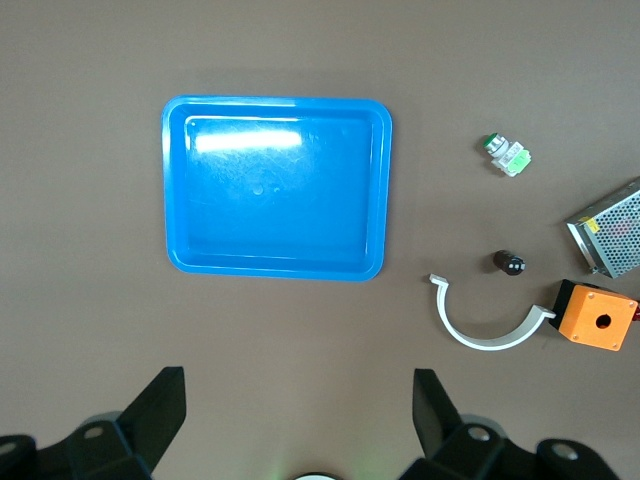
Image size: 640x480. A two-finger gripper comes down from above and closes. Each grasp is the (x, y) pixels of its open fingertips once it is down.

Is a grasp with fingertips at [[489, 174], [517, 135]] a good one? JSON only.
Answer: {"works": true}

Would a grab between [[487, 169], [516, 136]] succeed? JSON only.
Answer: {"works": true}

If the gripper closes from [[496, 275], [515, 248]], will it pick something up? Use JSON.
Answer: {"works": true}

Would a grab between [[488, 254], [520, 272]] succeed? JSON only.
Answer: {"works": true}

